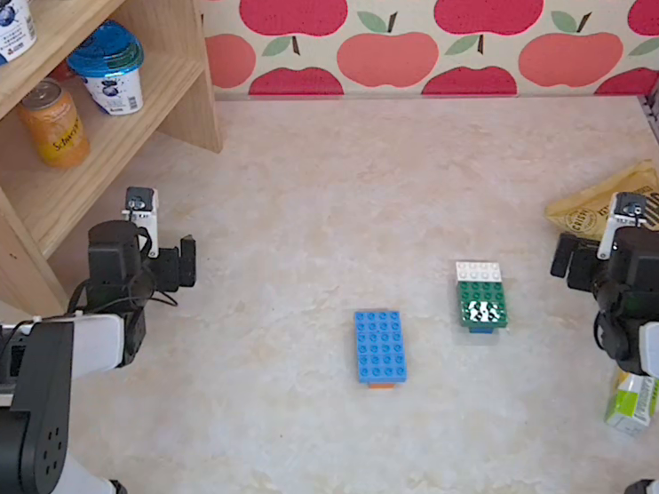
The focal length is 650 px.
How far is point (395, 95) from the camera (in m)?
1.267
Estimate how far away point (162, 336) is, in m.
0.939
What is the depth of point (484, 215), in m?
1.079
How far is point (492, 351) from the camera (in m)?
0.925
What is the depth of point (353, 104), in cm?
123.5
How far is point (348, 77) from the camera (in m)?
1.249
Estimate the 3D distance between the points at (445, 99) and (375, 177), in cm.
22.3
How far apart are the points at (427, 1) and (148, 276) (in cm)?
65.3
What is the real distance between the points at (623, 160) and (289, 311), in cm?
65.0
